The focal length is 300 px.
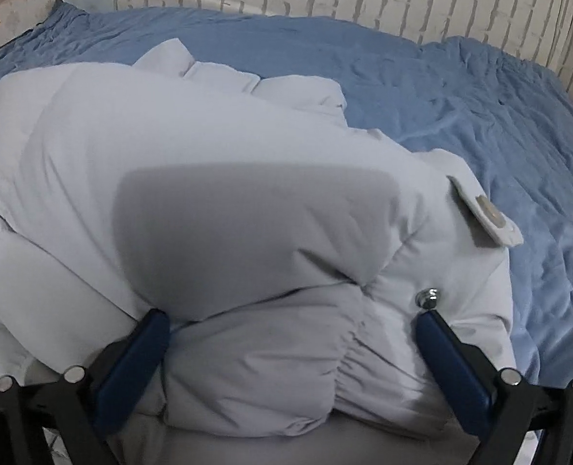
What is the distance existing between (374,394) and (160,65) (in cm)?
27.1

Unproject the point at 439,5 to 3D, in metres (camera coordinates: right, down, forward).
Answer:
(0.521, -0.780, 0.706)

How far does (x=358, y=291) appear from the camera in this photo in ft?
0.310

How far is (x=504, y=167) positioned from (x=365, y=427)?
14.57 inches

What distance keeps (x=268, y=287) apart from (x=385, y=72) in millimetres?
541

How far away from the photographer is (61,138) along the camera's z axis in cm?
8.3

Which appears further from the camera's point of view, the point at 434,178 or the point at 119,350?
the point at 434,178

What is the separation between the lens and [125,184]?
8.7cm

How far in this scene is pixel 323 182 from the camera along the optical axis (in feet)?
0.286

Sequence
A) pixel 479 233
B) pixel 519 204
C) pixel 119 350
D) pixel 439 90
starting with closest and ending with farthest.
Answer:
pixel 119 350, pixel 479 233, pixel 519 204, pixel 439 90

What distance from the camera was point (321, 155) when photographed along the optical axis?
0.090m

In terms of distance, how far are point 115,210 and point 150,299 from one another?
1.32 inches

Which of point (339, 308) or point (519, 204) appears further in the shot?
point (519, 204)

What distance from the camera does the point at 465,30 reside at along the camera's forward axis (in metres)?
0.744

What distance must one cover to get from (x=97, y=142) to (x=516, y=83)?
962 mm

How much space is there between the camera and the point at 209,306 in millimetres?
97

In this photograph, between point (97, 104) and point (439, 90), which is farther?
point (439, 90)

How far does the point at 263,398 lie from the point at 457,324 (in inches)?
2.94

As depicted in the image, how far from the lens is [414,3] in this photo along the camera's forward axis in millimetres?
727

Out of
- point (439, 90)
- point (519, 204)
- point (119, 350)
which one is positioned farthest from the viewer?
point (439, 90)

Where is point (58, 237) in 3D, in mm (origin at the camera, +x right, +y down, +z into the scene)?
(-80, 2, 83)

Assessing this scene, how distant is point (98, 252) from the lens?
0.090m

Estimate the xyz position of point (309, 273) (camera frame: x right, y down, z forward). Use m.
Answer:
(0.007, 0.012, 0.091)
